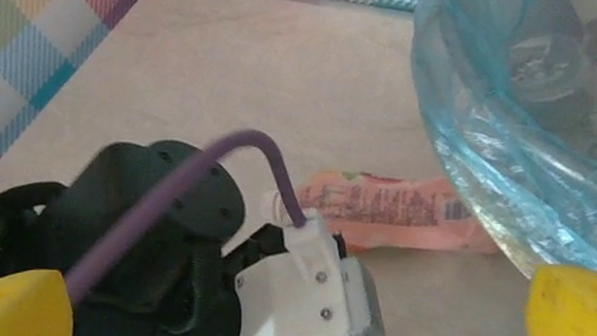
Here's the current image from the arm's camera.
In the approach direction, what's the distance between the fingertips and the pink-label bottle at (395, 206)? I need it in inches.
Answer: 12 inches from the fingertips.
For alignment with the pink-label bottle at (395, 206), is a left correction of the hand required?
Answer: no
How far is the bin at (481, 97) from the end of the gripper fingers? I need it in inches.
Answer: I'd put it at 6 inches.
